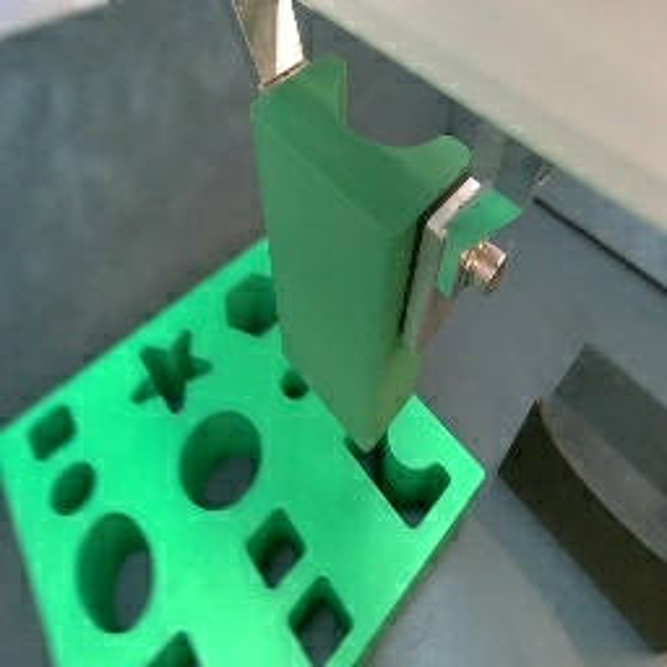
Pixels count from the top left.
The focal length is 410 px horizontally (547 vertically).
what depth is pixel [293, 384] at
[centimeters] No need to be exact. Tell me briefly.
31 cm or so.
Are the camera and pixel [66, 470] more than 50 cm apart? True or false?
False
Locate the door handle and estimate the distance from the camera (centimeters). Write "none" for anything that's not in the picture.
none
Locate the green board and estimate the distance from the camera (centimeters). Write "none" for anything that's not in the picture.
[394, 561], 23 cm
